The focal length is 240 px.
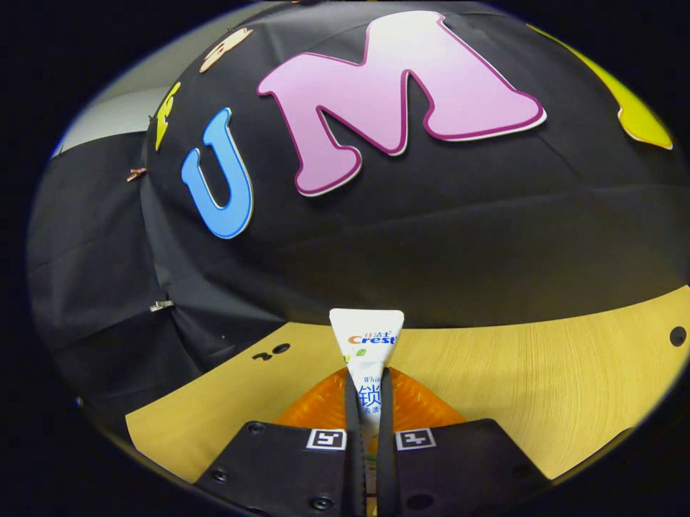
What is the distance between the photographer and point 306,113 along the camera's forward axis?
0.275 metres

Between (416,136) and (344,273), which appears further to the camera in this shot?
(344,273)

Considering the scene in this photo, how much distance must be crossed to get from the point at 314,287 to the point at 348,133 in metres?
0.345

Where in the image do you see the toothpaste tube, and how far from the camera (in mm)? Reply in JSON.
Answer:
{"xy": [366, 343], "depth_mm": 136}

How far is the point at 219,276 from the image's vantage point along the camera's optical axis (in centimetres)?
68.7

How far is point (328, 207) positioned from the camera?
0.346 m

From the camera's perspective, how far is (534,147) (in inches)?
6.19

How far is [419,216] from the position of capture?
11.04 inches

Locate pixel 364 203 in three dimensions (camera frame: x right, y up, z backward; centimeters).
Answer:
(2.6, 8.7, -31.1)

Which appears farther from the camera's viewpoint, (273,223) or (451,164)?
(273,223)

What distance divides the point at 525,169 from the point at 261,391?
23.17 inches

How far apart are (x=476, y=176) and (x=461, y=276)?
0.159m

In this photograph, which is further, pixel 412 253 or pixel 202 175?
pixel 202 175

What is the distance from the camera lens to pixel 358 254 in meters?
0.370

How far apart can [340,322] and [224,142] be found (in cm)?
47.8

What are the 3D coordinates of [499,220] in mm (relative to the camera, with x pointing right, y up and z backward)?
(181, 53, -225)

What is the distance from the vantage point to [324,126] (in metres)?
0.274

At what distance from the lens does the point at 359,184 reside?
299 mm
